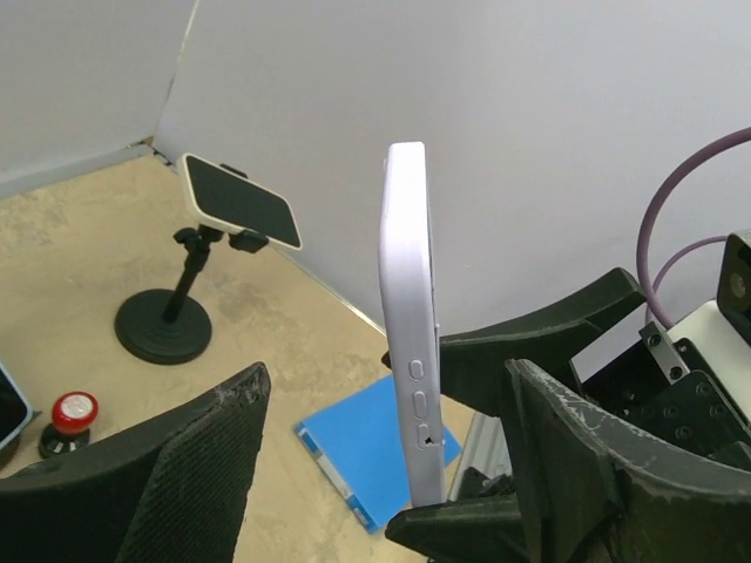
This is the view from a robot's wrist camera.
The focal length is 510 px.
If this scene were split into depth-ordered layers for compositing, would the layer for the phone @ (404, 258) sit below the layer for the red knob?
Answer: no
If the phone stays put and the red knob is nudged so they separate, which way is the red knob nudged, right or left, as the camera sees it?
Answer: left
On which side of the red knob, left or right as the camera sees it, should a brace go so it doesn't tip when the gripper pushes it sideways?
Answer: left
Which of the red knob or the phone sits with a smaller gap to the image's lower border?
Answer: the red knob
